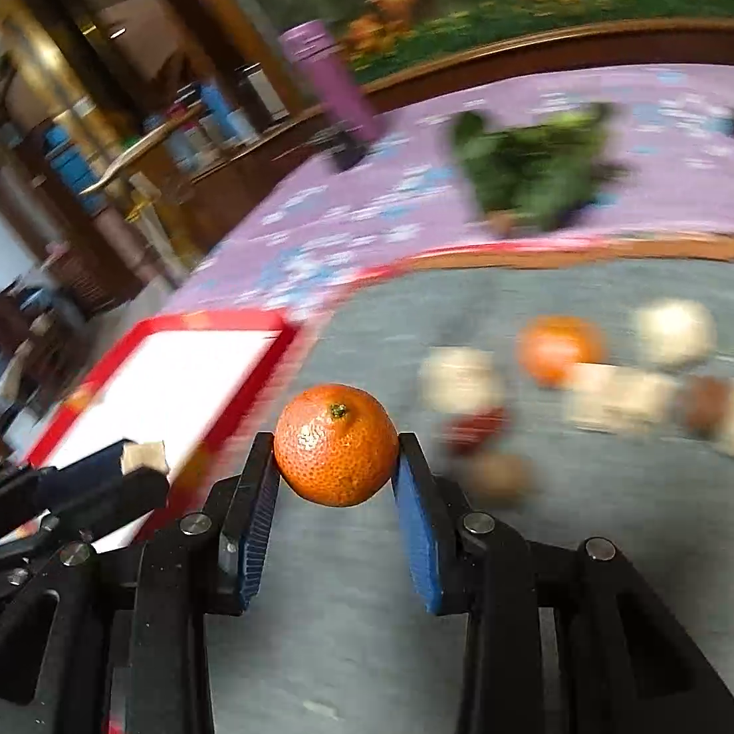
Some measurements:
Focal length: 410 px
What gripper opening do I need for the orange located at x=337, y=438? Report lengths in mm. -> 33 mm.
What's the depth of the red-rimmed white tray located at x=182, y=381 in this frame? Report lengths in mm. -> 351 mm.
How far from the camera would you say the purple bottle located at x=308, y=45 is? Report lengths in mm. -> 488 mm.
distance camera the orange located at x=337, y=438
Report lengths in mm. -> 99 mm.
